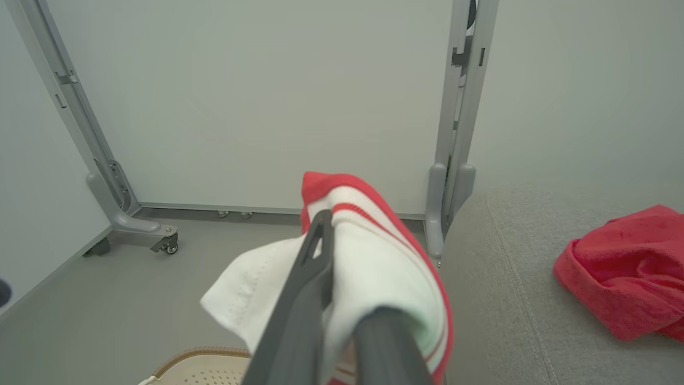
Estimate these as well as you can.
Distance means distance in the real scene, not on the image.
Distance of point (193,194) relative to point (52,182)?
13.6in
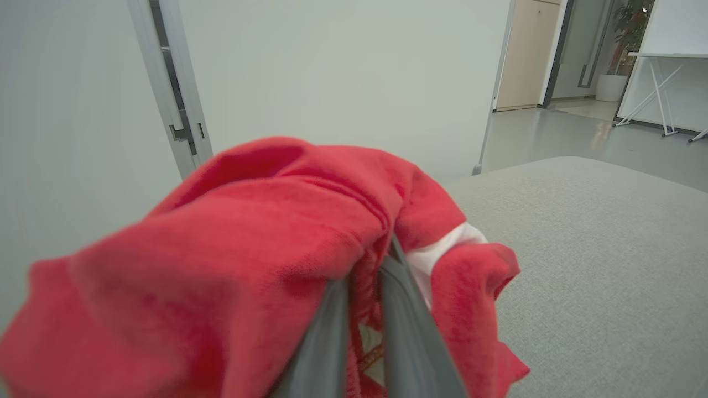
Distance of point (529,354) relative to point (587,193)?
17.4in
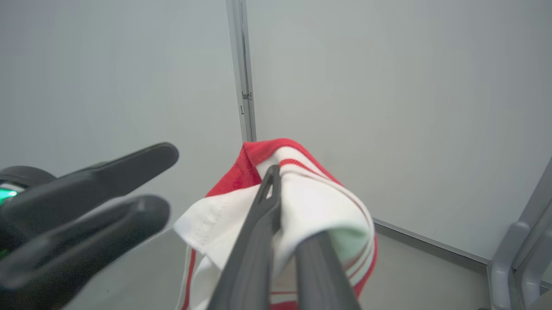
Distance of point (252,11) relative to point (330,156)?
24.9in
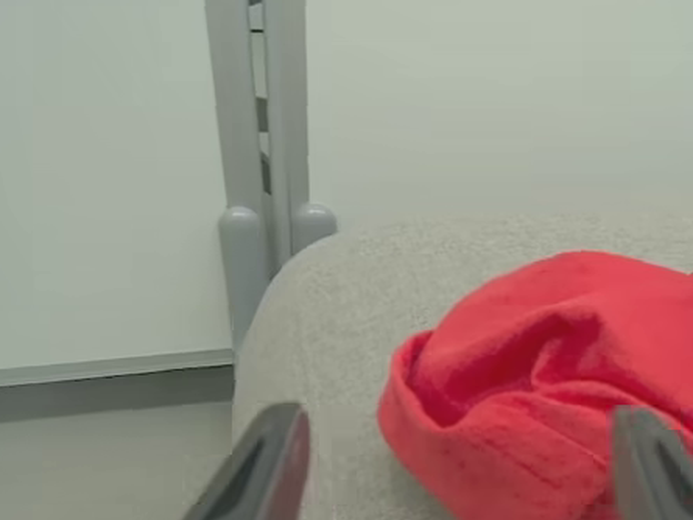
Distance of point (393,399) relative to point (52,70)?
20.8in
